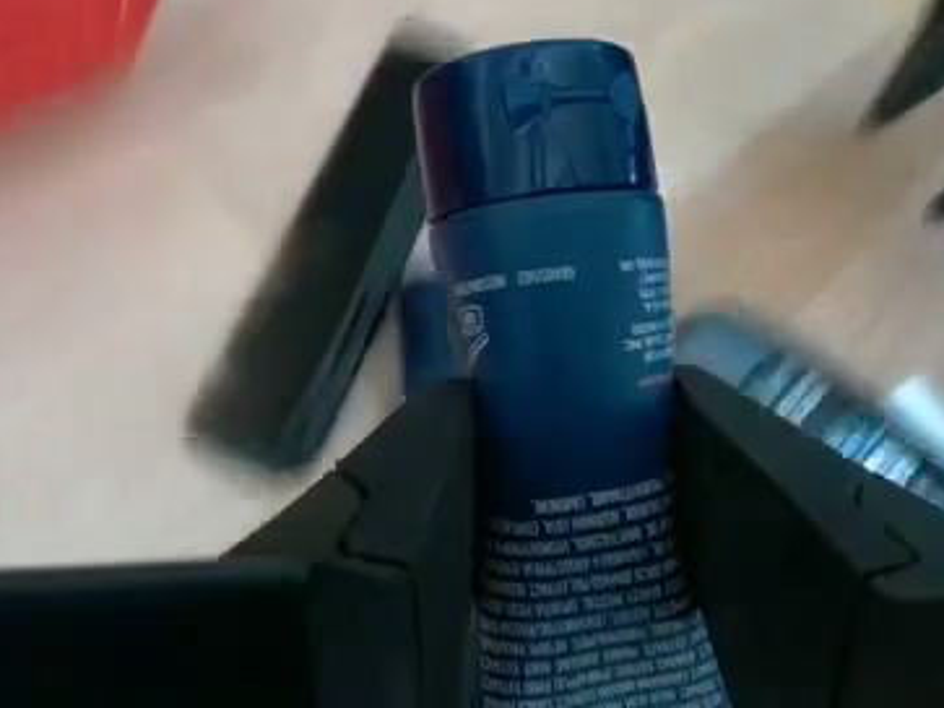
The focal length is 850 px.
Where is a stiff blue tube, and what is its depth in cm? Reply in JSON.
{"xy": [537, 165], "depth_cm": 9.1}
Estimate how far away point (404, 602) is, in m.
0.06
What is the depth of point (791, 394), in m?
0.20
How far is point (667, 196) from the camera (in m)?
0.25
